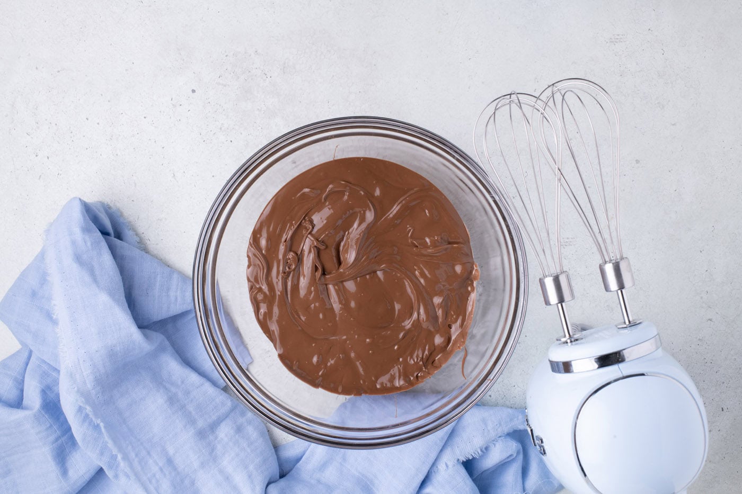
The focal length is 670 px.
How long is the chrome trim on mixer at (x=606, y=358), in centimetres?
About 6.5 centimetres

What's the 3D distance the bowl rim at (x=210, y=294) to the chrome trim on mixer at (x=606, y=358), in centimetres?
About 25.9 centimetres

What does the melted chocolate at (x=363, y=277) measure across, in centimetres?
About 15.4 centimetres

